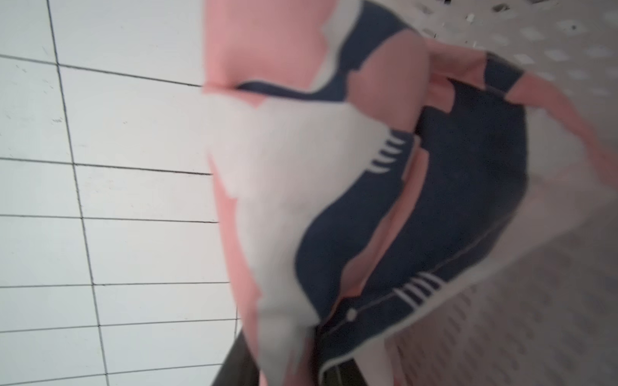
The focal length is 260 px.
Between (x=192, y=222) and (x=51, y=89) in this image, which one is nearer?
(x=51, y=89)

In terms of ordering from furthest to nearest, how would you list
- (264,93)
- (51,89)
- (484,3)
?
(51,89) > (484,3) > (264,93)

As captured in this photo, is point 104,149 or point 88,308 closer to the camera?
point 104,149

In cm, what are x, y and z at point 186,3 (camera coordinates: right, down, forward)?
(-9.9, -14.2, 19.8)

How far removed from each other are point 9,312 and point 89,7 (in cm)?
31.2

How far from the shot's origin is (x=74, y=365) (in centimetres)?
31.1

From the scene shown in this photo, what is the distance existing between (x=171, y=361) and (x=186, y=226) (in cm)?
20.2

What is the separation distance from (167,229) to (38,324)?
0.607ft

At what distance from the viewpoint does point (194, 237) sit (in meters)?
0.287

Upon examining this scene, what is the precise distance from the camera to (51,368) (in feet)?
0.996

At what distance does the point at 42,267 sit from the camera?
25.4cm

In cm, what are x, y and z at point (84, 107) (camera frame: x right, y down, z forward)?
(-19.2, -6.8, 20.5)

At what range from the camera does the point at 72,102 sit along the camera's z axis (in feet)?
0.662

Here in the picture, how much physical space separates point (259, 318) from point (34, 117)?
0.274 metres

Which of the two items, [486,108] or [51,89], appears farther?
[51,89]

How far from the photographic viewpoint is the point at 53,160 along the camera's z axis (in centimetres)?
21.5

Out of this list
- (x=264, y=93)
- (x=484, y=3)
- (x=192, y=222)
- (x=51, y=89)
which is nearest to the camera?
(x=264, y=93)

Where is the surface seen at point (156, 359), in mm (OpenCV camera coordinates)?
(-209, 211, 340)

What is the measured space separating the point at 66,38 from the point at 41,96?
0.050m

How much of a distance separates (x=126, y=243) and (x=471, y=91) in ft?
1.057

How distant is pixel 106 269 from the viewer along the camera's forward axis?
0.903 ft

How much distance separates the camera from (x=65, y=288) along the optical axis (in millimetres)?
268

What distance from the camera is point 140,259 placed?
0.281 meters
